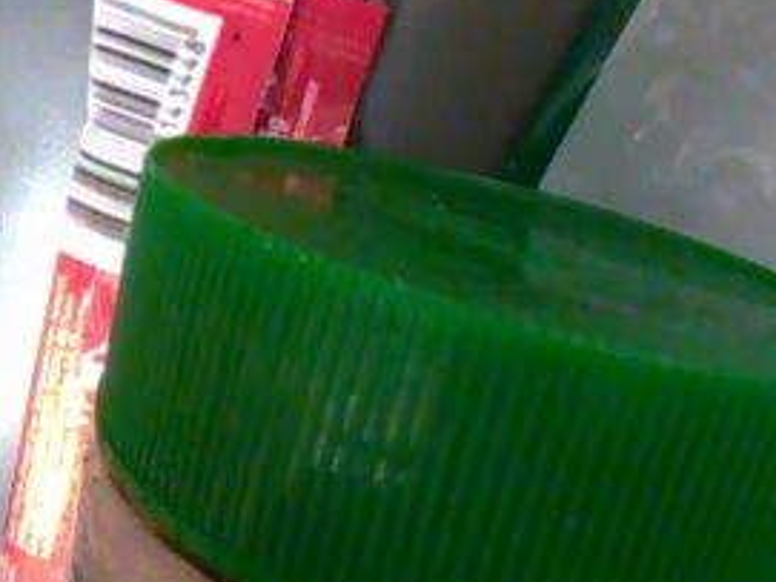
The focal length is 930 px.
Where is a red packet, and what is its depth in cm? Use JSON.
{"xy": [336, 27], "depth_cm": 10.8}
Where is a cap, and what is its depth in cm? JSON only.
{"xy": [488, 420], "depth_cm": 5.4}
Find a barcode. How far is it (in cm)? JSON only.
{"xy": [153, 32], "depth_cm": 10.7}
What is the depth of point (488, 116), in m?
0.111
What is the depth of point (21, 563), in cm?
13.0
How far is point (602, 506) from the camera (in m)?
0.056
